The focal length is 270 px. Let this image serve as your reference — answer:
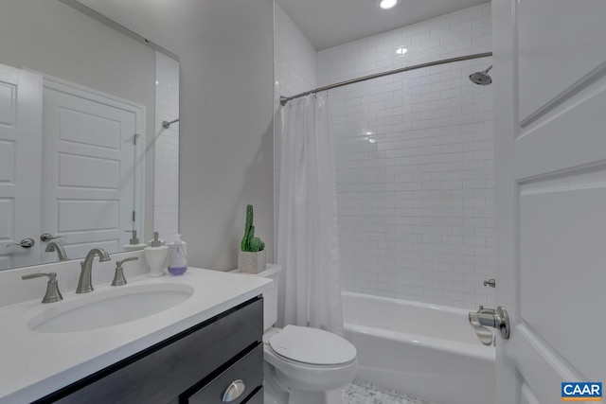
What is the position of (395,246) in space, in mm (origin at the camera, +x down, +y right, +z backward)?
(402, 834, -2402)

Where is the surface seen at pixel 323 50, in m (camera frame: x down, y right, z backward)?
(-1.56, 0.21, -2.73)

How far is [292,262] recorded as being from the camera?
6.12 ft

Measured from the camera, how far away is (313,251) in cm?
179

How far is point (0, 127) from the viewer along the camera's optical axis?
0.78 meters

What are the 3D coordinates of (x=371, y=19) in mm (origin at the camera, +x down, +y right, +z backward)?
(-1555, 584, -2264)

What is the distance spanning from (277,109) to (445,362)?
6.58 feet

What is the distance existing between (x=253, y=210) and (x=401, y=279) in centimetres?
147

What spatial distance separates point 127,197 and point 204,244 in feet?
1.59

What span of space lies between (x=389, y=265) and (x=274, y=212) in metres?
1.17

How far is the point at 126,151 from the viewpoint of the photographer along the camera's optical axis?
109 cm

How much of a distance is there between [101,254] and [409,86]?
2.50 m

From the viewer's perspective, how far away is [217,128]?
1559 mm

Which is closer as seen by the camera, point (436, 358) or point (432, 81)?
point (436, 358)

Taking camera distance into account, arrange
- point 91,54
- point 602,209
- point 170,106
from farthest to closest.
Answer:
point 170,106, point 91,54, point 602,209

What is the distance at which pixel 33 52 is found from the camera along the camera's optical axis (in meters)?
0.85

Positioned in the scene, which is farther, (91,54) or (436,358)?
(436,358)

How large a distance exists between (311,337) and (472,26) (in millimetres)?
2615

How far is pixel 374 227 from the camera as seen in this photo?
2.48m

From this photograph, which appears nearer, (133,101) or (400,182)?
(133,101)

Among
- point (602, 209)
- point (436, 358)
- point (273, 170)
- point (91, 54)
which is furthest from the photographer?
point (273, 170)

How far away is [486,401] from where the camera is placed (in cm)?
142

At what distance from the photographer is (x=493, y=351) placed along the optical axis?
1.42 metres
